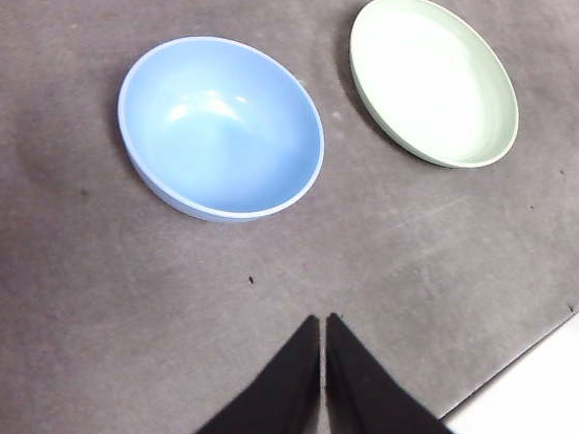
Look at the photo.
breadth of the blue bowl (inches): 5.4
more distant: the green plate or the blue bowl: green plate
